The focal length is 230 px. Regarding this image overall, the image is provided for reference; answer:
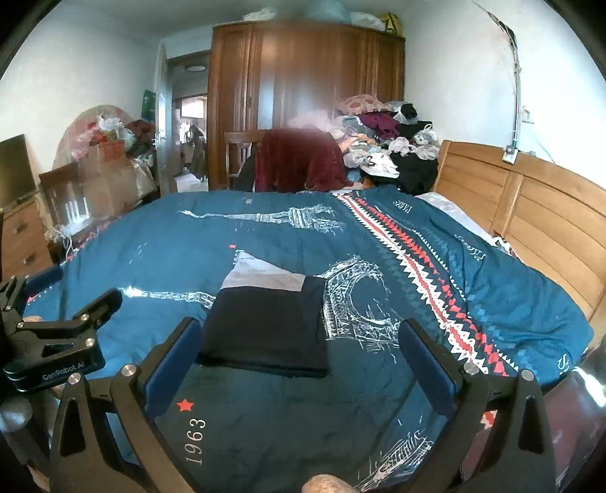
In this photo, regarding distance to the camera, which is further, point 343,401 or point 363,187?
point 363,187

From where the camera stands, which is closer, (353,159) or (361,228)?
(361,228)

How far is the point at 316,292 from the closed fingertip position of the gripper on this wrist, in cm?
44.6

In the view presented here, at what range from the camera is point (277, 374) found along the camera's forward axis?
0.388m

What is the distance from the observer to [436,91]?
1.261m

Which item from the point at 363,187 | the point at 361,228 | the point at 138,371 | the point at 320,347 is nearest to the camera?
the point at 138,371

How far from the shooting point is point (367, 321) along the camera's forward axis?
51.1cm

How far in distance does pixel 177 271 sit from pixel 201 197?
758 millimetres

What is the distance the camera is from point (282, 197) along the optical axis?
133.0 cm

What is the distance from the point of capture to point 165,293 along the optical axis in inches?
21.59

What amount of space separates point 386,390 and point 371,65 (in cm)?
248.0

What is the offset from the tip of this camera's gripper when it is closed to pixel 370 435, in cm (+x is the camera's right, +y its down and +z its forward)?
(10.8, 24.9, 14.7)

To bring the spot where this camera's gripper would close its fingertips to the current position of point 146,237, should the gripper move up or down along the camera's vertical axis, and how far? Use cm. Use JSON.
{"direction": "up", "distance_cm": 10.5}

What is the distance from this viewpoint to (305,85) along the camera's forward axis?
174.3 cm

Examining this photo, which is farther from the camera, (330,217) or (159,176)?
(159,176)

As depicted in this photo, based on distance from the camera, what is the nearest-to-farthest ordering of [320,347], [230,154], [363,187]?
1. [320,347]
2. [363,187]
3. [230,154]

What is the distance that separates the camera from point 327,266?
702 mm

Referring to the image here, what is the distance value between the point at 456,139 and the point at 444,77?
56.9cm

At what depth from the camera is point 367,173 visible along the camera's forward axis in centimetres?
151.4

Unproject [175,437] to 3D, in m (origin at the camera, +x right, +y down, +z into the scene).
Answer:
(-0.201, 0.290, 0.245)

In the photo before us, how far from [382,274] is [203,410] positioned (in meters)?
0.567

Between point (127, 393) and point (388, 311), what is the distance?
56.0 cm

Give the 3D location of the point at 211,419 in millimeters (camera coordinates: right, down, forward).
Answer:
(-145, 267, 289)

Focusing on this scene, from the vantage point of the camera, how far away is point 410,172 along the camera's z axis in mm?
1371

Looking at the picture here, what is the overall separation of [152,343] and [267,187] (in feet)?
4.687

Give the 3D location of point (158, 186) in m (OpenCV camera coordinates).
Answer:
(-1.467, -0.697, 2.011)

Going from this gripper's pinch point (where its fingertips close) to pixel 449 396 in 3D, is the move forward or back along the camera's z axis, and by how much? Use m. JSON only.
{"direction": "back", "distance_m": 0.072}
